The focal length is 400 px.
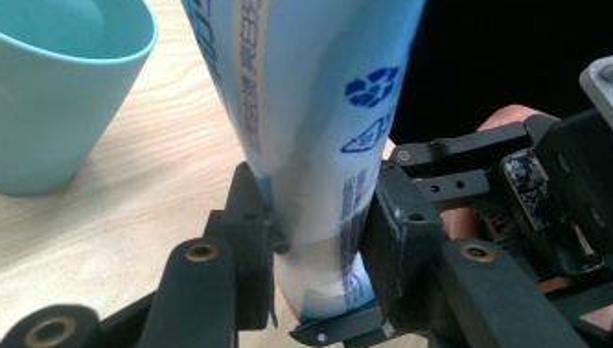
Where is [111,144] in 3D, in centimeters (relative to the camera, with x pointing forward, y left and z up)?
(25.0, 12.7, 1.9)

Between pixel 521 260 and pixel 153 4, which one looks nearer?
pixel 521 260

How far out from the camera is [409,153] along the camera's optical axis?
0.177 meters

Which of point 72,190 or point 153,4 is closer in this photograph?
point 72,190

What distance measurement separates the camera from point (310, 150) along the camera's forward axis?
6.6 centimetres

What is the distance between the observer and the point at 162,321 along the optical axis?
56mm

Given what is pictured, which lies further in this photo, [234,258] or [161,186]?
[161,186]

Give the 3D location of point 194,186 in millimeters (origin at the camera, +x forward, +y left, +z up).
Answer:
(274, 78, -9)

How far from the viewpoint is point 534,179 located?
0.532 feet

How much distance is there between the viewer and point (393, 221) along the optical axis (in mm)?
80

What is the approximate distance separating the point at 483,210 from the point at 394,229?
0.380ft

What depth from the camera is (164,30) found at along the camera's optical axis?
1.191 feet

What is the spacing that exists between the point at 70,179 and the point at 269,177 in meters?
0.191

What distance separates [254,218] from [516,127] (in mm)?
138

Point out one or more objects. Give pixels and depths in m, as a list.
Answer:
- mug [15,81]: 0.135 m
- tube [300,81]: 0.056 m

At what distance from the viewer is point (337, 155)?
0.066 meters

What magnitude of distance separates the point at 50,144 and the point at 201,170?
0.124 m

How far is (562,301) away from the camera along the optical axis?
14.7 centimetres
